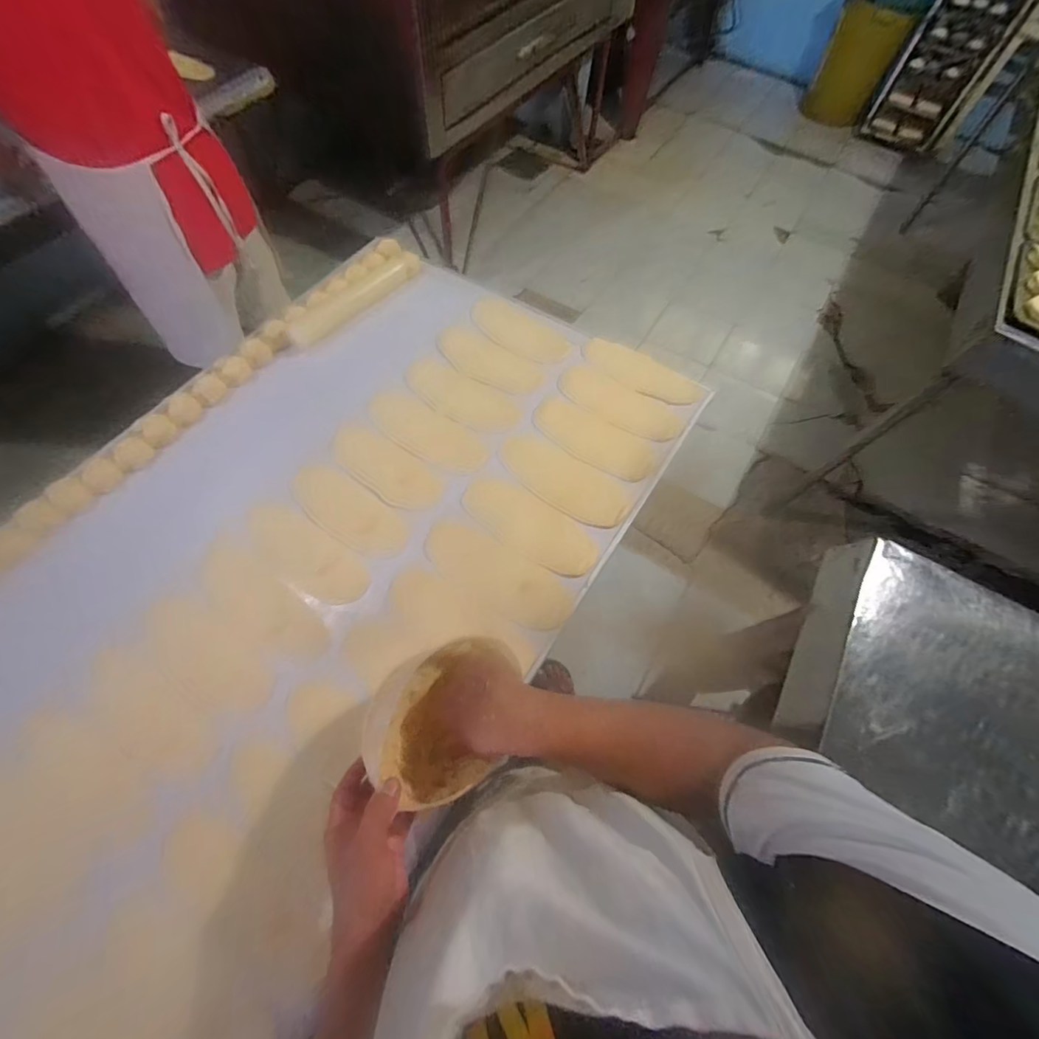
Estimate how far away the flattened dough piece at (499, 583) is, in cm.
68.7
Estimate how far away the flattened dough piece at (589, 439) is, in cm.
78.4
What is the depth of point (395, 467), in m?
0.738
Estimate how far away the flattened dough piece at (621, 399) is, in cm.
81.4
